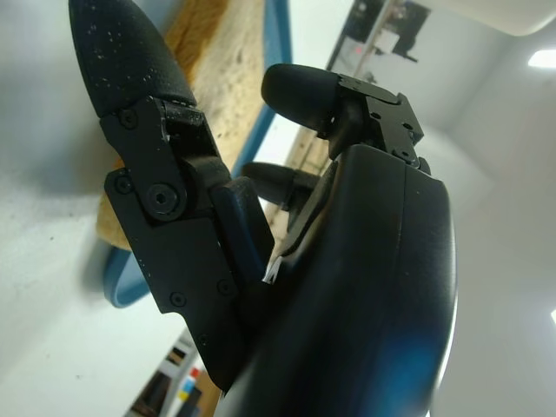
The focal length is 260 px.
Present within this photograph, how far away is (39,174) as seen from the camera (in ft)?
0.327

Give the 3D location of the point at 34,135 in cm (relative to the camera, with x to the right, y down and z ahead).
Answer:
(-8.4, -2.5, 9.2)

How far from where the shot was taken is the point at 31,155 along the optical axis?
0.094 m

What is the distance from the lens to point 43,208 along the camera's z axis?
10.8 cm

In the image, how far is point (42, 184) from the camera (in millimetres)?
102

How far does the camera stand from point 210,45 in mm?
127

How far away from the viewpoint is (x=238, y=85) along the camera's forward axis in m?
0.166

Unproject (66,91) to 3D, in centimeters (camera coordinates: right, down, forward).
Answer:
(-7.5, -4.2, 9.5)

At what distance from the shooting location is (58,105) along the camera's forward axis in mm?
94

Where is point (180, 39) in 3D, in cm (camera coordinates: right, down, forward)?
(-4.2, -7.7, 12.1)

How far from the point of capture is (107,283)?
0.525 ft

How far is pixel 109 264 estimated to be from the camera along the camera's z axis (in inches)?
6.37
